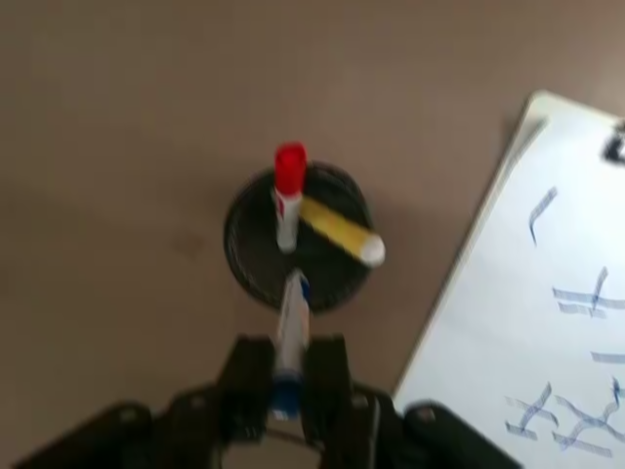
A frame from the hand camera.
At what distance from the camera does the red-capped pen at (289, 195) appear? 21.6 centimetres
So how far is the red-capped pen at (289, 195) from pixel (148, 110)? 17.2 centimetres
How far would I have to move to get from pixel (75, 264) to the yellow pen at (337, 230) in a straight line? 26.6 centimetres
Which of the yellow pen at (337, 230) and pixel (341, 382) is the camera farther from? the yellow pen at (337, 230)
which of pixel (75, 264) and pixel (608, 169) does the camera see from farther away pixel (75, 264)
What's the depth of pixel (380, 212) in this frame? 30.6 centimetres
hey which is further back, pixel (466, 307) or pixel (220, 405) pixel (466, 307)
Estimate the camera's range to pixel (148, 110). 30.8 centimetres
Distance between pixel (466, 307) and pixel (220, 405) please 26.1 centimetres
